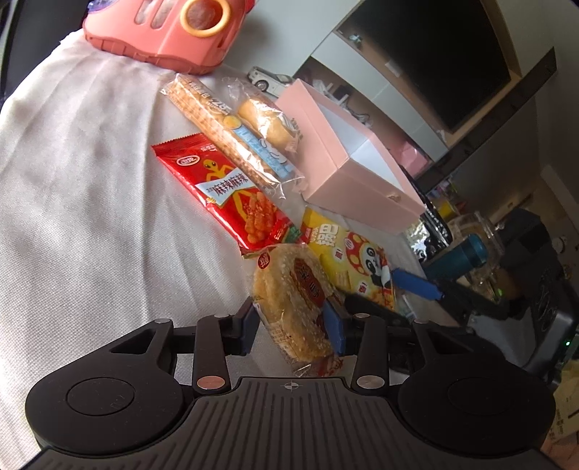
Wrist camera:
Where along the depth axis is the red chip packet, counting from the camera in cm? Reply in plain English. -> Somewhere near 20.4 cm.
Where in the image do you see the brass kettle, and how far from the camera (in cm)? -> I don't see a brass kettle.
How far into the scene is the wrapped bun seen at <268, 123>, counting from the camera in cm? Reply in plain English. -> 24.4 cm or so.
